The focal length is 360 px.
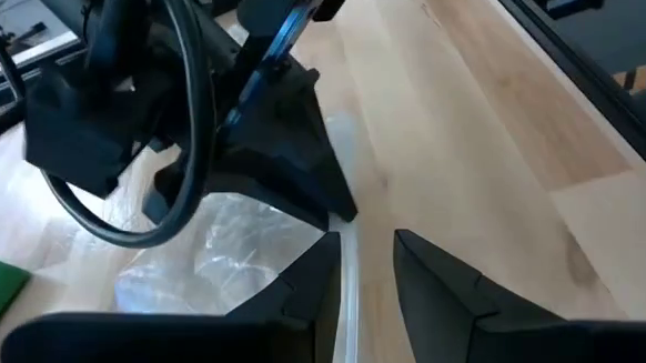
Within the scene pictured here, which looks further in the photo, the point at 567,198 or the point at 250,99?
the point at 567,198

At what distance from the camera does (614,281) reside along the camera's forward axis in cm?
16.4

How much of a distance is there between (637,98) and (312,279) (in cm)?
24.4

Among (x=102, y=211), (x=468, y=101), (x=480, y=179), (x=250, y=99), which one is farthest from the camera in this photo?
(x=102, y=211)

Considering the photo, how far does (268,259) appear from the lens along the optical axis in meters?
0.232

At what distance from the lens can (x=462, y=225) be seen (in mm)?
204

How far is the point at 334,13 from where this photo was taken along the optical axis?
0.596 feet

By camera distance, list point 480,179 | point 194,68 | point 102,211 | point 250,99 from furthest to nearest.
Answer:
point 102,211 → point 480,179 → point 250,99 → point 194,68

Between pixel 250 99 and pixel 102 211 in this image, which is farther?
pixel 102 211

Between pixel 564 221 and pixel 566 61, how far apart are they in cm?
12.6

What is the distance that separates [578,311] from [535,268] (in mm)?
26

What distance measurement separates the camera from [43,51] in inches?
22.73

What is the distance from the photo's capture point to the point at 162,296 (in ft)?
0.792

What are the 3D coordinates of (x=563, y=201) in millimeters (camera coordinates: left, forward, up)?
(-132, 193, -11)

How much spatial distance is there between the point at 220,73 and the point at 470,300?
0.146 meters

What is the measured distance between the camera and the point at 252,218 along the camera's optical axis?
0.838 ft

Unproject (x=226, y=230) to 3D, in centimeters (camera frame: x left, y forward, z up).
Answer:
(6.8, 25.7, -3.5)

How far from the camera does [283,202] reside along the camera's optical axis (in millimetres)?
196

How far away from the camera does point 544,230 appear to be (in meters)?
0.188

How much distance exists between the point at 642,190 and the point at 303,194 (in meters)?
0.178

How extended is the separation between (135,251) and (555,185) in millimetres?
290

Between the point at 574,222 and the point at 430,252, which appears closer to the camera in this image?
the point at 430,252

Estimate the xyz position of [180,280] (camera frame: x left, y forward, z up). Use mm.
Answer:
(97, 245, -67)
